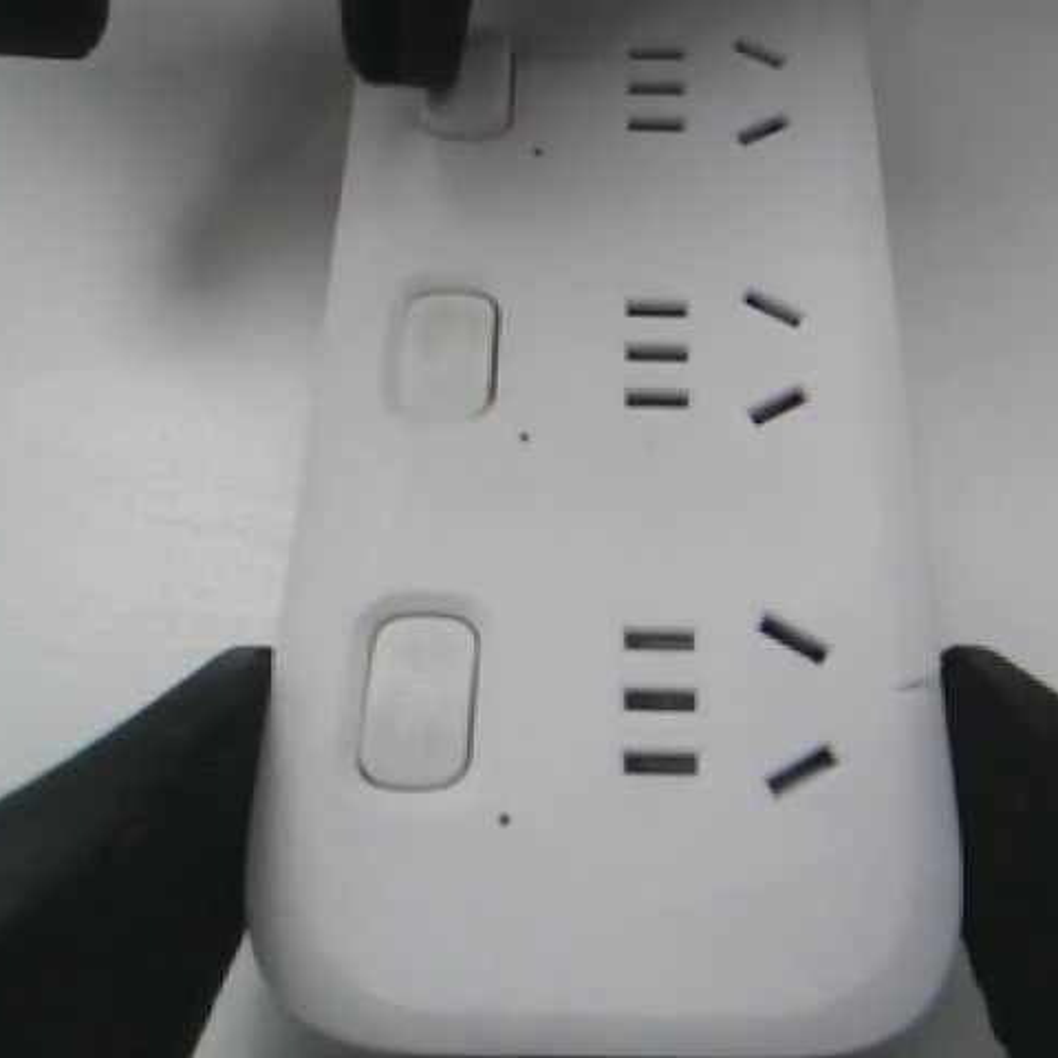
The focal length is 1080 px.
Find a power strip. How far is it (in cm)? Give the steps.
Pixel: (565, 532)
Endpoints: (296, 527), (918, 527)
Size in the image = 918 - 296 = 622 px
Physical size ≈ 6.9 cm
Depth = focal length * physical size / size in the image = 1080 * 6.9 / 622 = 12.0 cm
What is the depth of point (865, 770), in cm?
10.9
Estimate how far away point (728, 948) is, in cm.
10.1
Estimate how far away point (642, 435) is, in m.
0.12
